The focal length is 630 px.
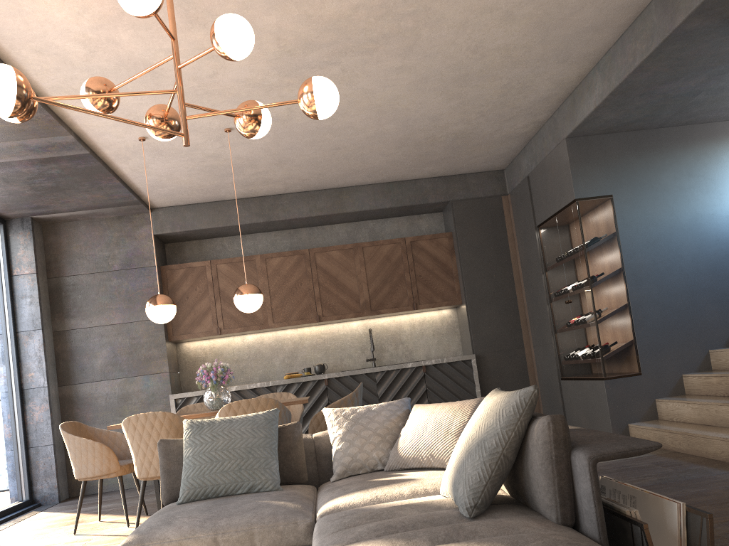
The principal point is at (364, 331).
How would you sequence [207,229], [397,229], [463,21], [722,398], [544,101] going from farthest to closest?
1. [397,229]
2. [207,229]
3. [544,101]
4. [722,398]
5. [463,21]

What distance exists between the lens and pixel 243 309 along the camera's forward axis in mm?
5042

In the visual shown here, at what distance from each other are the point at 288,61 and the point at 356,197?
9.90 feet

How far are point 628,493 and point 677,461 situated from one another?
96.5 inches

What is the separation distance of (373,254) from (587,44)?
3.37 metres

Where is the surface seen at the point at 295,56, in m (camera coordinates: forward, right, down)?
(4.19, -0.46, -1.83)

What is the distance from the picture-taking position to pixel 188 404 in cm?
684

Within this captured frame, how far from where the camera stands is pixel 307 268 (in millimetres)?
7259

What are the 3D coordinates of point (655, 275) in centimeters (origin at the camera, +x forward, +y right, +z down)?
(560, 259, -49)

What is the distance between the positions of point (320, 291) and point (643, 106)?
3.76m

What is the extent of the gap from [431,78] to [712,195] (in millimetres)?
2884

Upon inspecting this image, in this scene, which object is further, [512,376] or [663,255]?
[512,376]

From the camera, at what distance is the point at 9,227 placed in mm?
6607

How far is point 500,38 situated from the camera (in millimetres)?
4312

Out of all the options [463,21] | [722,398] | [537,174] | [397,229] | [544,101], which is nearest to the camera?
[463,21]

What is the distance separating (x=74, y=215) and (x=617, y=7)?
18.3 feet

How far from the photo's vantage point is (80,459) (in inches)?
185

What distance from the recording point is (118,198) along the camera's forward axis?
6433 millimetres

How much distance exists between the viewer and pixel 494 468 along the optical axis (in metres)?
2.12

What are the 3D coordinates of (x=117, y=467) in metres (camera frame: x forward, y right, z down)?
(4.70, -1.85, 1.03)

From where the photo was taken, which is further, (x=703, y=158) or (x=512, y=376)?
(x=512, y=376)

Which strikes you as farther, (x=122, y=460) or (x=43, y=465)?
(x=43, y=465)

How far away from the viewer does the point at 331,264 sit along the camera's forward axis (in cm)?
729
